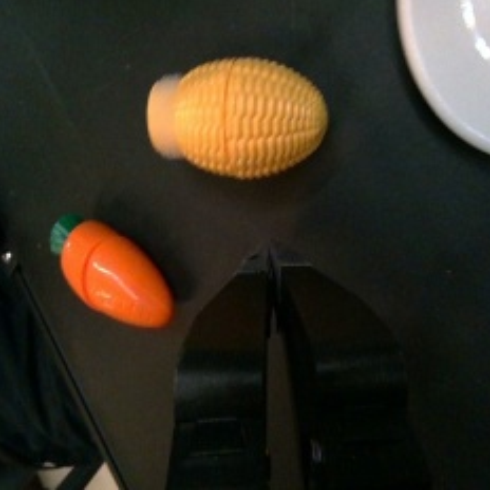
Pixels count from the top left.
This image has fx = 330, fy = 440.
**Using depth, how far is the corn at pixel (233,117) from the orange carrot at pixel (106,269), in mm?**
About 101 mm

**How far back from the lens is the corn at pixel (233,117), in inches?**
About 5.0 in

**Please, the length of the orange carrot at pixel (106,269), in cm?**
About 7.6 cm

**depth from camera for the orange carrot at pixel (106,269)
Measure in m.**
About 0.178 m

